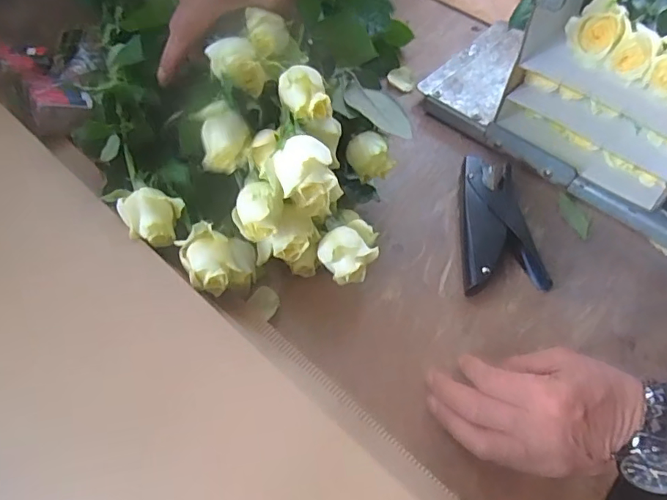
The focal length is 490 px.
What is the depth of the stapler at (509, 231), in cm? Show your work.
Endpoints: (467, 155), (475, 294)
Real size: about 13.5 cm
Apparent size = sqrt((475 - 467)^2 + (294 - 155)^2) = 139 px
Distance = focal length * real size / apparent size = 490 * 13.5 / 139 = 47.6 cm
